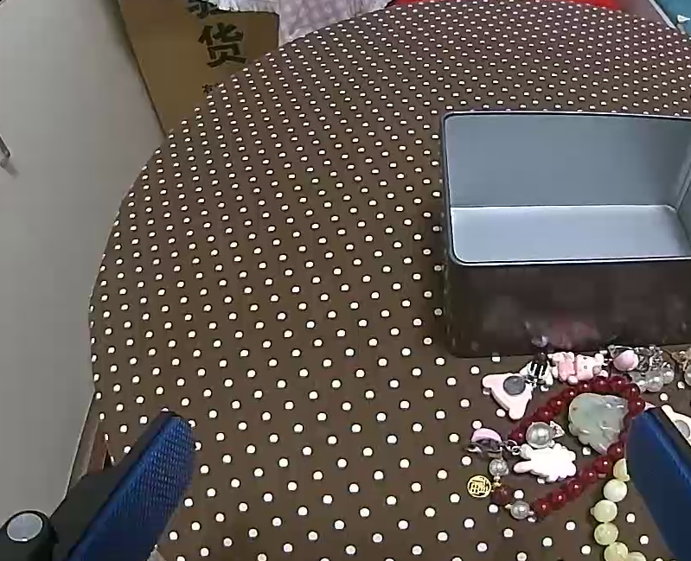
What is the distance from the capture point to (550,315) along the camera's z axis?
0.214 m

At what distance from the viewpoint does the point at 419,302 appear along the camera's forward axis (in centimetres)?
27.0

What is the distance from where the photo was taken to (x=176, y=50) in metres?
1.071

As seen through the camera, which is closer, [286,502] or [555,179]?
[286,502]

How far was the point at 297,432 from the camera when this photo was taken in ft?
0.777

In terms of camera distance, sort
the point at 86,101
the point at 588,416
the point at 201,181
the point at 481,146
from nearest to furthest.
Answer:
the point at 588,416 < the point at 481,146 < the point at 201,181 < the point at 86,101

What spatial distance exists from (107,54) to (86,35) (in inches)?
3.39

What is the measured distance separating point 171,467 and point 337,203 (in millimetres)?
236

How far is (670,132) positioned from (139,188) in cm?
33.8

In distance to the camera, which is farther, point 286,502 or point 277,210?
point 277,210

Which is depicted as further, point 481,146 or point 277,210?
point 277,210

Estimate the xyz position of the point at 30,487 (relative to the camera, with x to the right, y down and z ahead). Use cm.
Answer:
(-57.1, 36.3, 78.4)

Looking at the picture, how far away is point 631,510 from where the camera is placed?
0.619 feet

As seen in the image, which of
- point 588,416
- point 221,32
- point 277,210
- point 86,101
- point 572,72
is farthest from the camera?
point 221,32

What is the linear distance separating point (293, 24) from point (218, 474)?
87.3cm

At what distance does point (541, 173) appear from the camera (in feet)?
0.895

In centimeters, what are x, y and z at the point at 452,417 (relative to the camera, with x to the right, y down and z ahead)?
(4.7, 6.2, 23.0)

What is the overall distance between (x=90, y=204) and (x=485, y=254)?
3.102 feet

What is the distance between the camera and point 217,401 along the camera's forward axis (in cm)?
25.1

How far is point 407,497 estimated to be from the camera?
211 mm

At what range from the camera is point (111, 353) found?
276mm

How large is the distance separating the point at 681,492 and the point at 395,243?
0.229 metres

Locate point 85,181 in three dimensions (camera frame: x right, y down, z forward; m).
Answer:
(-0.528, -0.191, 0.976)
